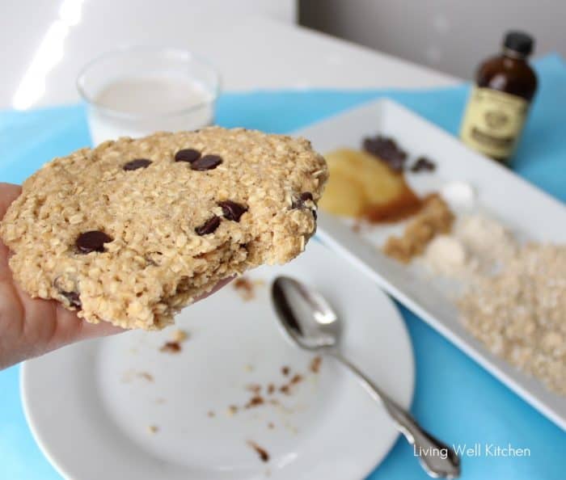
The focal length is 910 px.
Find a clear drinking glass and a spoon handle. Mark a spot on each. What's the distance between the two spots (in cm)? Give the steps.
Clear drinking glass: pixel (148, 92), depth ~ 60.7 cm
Spoon handle: pixel (411, 431), depth ~ 46.6 cm
Difference in the image plane ~ 25.2 cm
Depth difference = 60.7 - 46.6 = 14.1 cm
Total distance = sqrt(difference in the image plane**2 + depth difference**2) = sqrt(25.2**2 + 14.1**2) = 28.9 cm
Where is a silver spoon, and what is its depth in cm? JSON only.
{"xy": [325, 341], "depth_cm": 50.7}
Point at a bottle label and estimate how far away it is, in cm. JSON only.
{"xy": [493, 122], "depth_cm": 63.0}
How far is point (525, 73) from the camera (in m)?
0.610
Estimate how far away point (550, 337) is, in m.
0.522
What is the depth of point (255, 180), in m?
0.421
